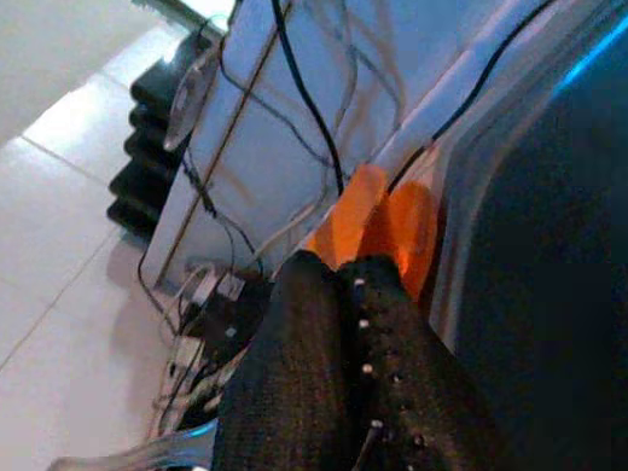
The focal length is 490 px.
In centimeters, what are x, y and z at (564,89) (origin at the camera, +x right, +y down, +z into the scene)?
(16.5, -9.6, 32.2)

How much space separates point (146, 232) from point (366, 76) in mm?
557

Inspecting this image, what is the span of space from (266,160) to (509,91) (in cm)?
29.0

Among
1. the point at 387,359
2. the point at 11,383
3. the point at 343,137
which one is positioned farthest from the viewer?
the point at 11,383

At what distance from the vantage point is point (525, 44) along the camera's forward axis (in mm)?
387

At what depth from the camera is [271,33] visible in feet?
1.480

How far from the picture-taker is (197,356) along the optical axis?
2.414ft

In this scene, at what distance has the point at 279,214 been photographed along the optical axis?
637mm

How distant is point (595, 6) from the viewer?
0.323m

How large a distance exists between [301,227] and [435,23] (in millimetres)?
299

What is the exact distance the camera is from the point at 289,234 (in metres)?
0.647

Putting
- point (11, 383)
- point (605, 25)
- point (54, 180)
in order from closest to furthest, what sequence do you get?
point (605, 25), point (11, 383), point (54, 180)

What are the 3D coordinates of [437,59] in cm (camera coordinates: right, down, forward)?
(10.9, -15.7, 43.2)

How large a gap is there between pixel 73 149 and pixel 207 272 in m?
0.464

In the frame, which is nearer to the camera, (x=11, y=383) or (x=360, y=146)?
(x=360, y=146)

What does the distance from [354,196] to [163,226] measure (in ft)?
1.482

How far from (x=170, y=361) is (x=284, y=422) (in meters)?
0.845

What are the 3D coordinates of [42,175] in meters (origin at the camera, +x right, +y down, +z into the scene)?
(-0.558, -0.123, 0.963)

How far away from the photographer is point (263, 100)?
51.6 cm

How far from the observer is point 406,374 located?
0.063 m

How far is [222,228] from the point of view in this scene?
2.422 ft

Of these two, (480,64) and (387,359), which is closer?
(387,359)

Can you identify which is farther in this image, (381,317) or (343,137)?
(343,137)
